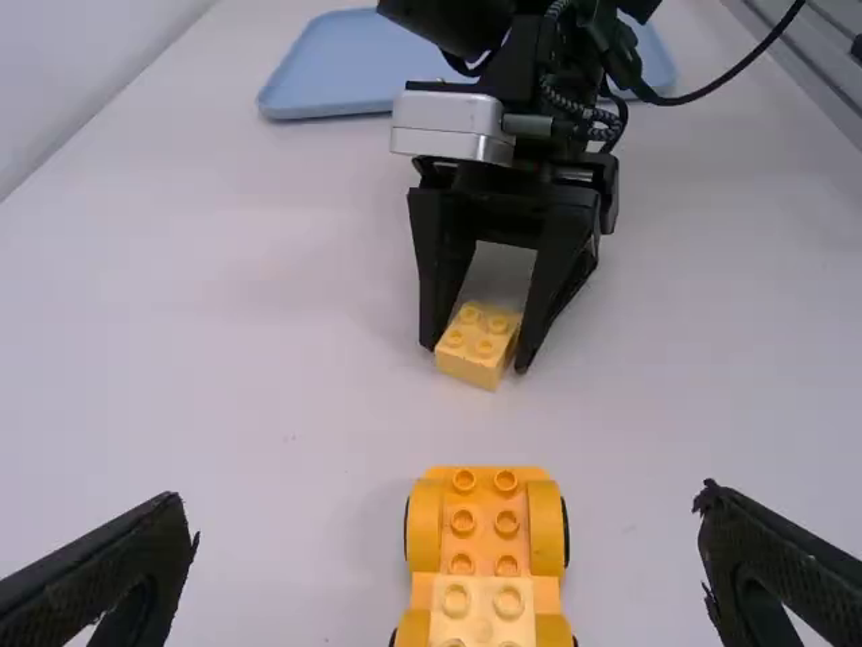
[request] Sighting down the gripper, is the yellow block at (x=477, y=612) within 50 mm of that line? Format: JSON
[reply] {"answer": false}
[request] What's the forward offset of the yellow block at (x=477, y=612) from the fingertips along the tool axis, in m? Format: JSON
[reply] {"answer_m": 0.036}
